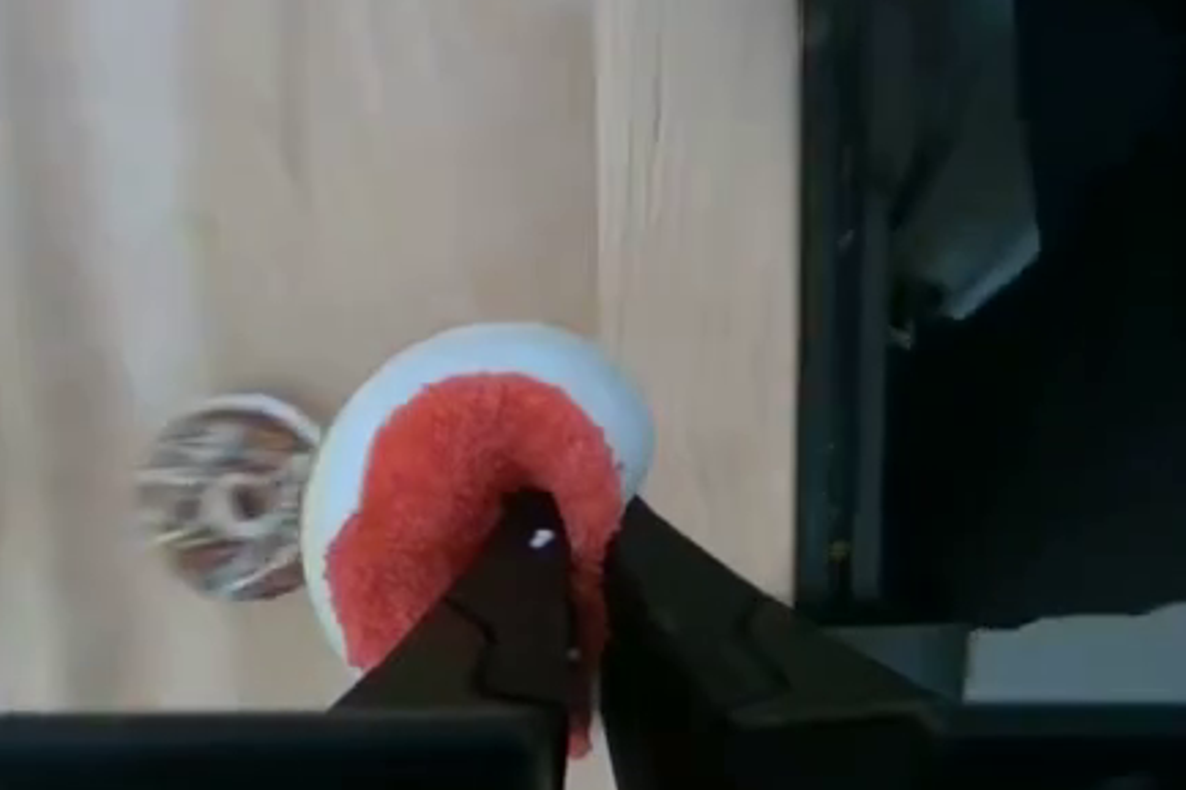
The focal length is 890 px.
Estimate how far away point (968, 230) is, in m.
0.187
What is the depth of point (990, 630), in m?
0.207
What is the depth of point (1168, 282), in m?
0.188
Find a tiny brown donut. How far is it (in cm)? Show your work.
Pixel: (233, 455)
Endpoints: (212, 595), (235, 396)
Size in the image = √((235 - 212)² + (595 - 396)²) = 200 px
True size ≈ 4.7 cm
Depth = focal length × true size / size in the image = 890 × 4.7 / 200 = 20.9 cm
